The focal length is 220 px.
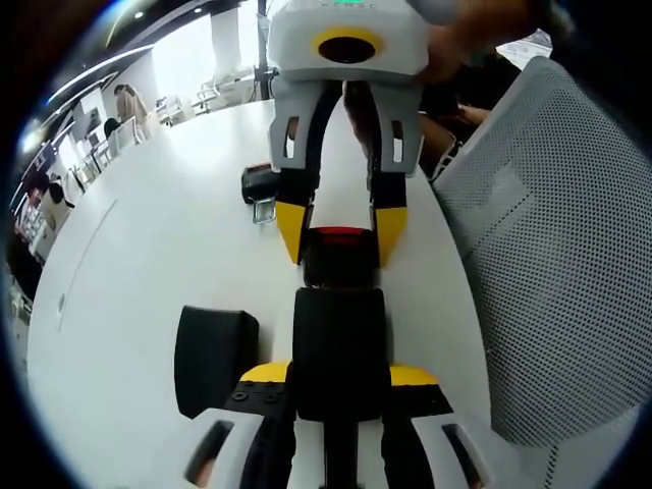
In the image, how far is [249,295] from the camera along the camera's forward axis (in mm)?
147

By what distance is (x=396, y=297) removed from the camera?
14.8 centimetres

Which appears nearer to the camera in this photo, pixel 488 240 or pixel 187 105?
pixel 488 240

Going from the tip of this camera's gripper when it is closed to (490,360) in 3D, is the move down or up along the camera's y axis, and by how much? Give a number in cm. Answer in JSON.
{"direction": "down", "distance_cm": 2.5}

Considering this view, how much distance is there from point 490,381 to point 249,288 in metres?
0.206

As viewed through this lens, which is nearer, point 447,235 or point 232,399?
point 232,399

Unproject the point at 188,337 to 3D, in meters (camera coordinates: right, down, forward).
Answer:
(-0.087, 0.047, 0.101)

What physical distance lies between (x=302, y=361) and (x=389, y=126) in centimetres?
13.9

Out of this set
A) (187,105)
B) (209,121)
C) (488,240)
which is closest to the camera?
(488,240)

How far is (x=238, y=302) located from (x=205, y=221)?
0.103 meters

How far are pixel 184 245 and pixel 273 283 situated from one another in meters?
0.106

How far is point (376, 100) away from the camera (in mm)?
103

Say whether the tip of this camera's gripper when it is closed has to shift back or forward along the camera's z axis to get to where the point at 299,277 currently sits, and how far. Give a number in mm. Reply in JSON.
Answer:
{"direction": "forward", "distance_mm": 41}

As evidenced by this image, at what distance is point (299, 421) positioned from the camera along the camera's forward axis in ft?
0.333

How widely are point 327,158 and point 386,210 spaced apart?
0.521ft

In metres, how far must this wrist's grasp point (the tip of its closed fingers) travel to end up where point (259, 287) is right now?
0.078

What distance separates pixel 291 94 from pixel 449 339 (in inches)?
7.55

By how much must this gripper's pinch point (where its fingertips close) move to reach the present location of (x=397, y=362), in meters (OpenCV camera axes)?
(0.036, 0.007, 0.007)

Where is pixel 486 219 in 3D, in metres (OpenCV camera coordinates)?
(0.144, -0.038, 0.168)

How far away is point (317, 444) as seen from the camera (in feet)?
0.296

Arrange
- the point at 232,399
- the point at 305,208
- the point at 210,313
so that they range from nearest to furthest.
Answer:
1. the point at 232,399
2. the point at 210,313
3. the point at 305,208

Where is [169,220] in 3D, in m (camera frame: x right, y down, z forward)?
(-0.190, -0.044, 0.192)

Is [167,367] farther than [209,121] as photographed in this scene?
No

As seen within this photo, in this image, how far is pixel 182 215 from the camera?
0.639 feet

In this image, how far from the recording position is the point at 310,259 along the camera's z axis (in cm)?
14.4

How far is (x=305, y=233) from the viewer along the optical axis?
0.148 metres

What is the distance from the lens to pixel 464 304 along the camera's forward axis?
5.74 inches
